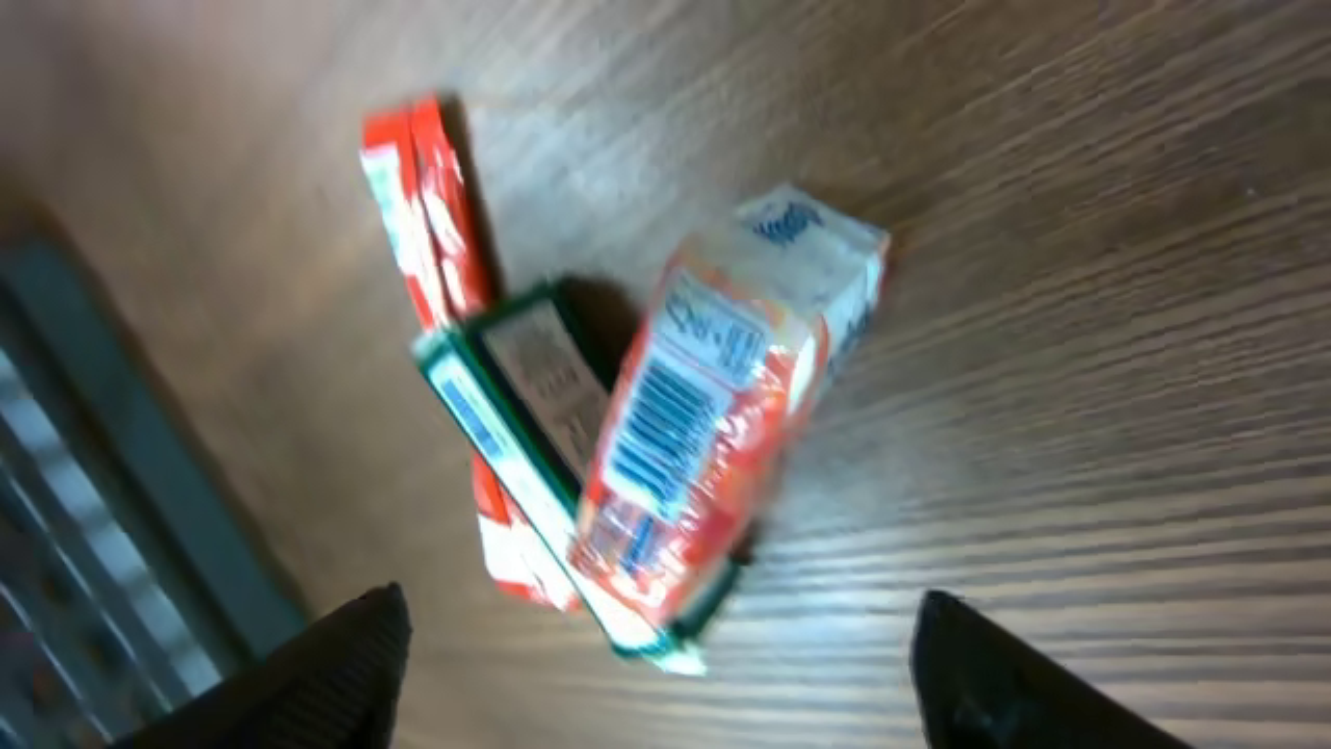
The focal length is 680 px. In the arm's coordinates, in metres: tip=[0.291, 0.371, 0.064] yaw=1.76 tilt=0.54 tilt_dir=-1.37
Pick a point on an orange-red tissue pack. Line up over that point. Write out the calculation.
Orange-red tissue pack: at (708, 406)
Spot straight below the gripper: (740, 518)
Error right in the image ≈ -0.004 m
Error up in the image ≈ 0.023 m
Image right, in the arm's axes = (cos(yaw), sin(yaw)) = (cos(1.76), sin(1.76)) = (-0.188, 0.982)
Image up, in the arm's axes = (-sin(yaw), cos(yaw)) = (-0.982, -0.188)
Move = error right × image right + error up × image up = -0.004 × (-0.188, 0.982) + 0.023 × (-0.982, -0.188) = (-0.022, -0.008) m
Target = tip + move = (0.291, 0.371) + (-0.022, -0.008) = (0.269, 0.363) m
Distance to move = √((-0.022)² + (-0.008)²) = 0.023 m
Lined up before the move (within 0.02 m)? 0.023 ≥ 0.02, so no
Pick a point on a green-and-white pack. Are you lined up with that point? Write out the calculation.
Green-and-white pack: at (520, 417)
Spot straight below the gripper: (740, 518)
Error right in the image ≈ -0.062 m
Error up in the image ≈ -0.003 m
Image right, in the arm's axes = (cos(yaw), sin(yaw)) = (cos(1.76), sin(1.76)) = (-0.188, 0.982)
Image up, in the arm's axes = (-sin(yaw), cos(yaw)) = (-0.982, -0.188)
Move = error right × image right + error up × image up = -0.062 × (-0.188, 0.982) + (-0.003) × (-0.982, -0.188) = (0.015, -0.060) m
Target = tip + move = (0.291, 0.371) + (0.015, -0.060) = (0.306, 0.311) m
Distance to move = √(0.015² + (-0.060)²) = 0.062 m
Lined up (within 0.02 m)? 0.062 ≥ 0.02, so no
